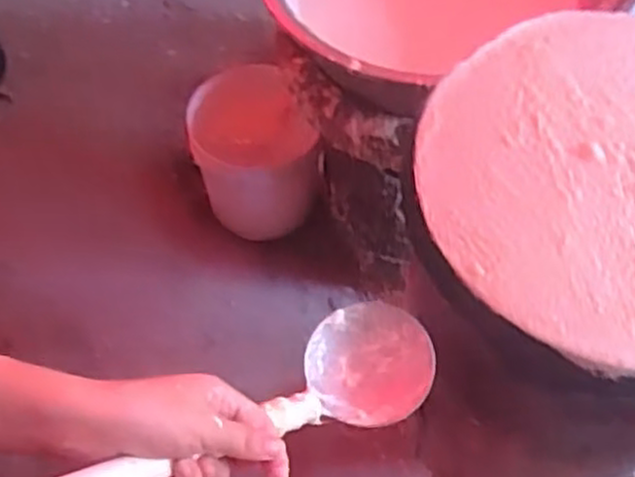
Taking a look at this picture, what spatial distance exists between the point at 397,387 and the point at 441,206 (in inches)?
6.58

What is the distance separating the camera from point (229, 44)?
1.829 meters

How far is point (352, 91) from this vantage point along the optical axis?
1056 mm

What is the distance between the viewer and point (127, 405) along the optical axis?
393 millimetres

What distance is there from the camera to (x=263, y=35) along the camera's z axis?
1.825m

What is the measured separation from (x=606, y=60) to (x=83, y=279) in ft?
4.041

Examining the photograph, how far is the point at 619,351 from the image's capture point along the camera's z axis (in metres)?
0.573

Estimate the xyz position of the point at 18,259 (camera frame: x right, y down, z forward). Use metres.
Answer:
(-0.650, 0.050, 1.667)

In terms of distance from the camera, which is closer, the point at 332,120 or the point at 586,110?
the point at 586,110

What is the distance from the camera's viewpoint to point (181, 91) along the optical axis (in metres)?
1.737

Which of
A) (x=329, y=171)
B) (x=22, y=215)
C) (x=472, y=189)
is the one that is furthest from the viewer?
(x=22, y=215)

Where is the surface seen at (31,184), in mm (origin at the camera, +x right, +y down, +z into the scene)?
(-624, -113, 1687)

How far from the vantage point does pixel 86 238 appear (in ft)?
5.464

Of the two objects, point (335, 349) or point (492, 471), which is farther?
point (492, 471)

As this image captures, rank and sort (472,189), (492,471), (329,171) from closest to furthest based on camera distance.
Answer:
(472,189) → (492,471) → (329,171)

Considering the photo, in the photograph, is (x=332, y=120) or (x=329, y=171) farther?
(x=329, y=171)

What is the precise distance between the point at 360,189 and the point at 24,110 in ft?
2.852

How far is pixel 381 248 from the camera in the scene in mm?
1376

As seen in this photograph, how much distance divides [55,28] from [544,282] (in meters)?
1.601

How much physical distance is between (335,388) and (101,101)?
4.443 feet

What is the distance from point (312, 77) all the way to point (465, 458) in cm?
55.9

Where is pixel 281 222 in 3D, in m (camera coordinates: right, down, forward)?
(-0.070, -0.027, 1.504)

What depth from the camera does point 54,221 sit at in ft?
5.487
